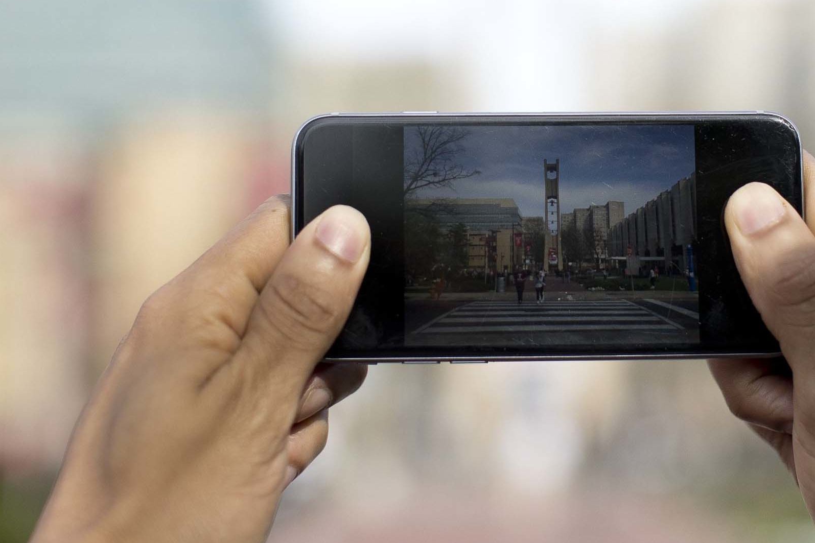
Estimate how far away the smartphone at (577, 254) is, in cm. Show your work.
Edges: (291, 212), (802, 212)
Real size across the view: about 14.5 cm
Size in pixels = 802 - 291 = 511 px
Focal length: about 1370 px
Depth = focal length * real size / size in pixels = 1370 * 14.5 / 511 = 38.9 cm
